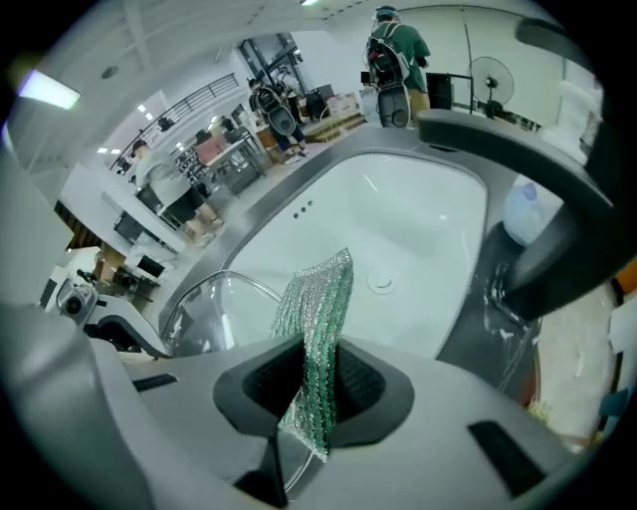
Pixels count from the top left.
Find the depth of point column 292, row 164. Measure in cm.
247.2cm
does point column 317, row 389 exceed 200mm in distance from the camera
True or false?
False
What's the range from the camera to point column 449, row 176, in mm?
202mm
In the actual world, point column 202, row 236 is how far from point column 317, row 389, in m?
2.807m
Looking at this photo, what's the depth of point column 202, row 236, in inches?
81.9in
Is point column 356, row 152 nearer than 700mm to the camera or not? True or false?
True
